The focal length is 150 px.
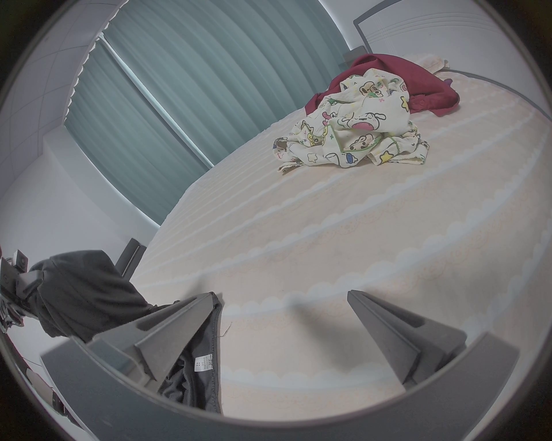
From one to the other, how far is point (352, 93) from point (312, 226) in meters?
0.269

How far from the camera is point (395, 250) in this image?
11.3 cm

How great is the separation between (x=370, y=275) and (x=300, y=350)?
9.1 centimetres

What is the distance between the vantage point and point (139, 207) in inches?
72.38

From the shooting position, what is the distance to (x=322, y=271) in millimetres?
143

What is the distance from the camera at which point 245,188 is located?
40.3 centimetres

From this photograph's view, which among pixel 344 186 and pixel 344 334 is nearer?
pixel 344 334

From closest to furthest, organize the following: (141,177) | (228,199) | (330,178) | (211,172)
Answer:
(330,178) → (228,199) → (211,172) → (141,177)

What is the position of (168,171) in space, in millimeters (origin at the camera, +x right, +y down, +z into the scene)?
(-1316, -604, 1525)

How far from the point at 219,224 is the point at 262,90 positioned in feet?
4.487

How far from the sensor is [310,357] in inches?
3.78

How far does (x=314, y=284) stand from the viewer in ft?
0.458

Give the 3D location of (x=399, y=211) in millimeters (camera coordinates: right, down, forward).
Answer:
(131, -10, 130)

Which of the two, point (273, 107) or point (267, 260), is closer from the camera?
point (267, 260)

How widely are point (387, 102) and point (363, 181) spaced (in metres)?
0.119

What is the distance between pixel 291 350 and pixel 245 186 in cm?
38.5

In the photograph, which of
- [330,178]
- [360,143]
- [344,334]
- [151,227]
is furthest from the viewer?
[151,227]

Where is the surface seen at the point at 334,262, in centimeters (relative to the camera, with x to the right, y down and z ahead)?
(6.0, 4.2, 14.2)

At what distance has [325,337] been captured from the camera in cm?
10.2

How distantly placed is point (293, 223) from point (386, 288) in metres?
0.140

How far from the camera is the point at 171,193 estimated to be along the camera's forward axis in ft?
5.735

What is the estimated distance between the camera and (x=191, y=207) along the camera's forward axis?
2.236 feet

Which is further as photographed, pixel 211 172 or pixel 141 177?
pixel 141 177
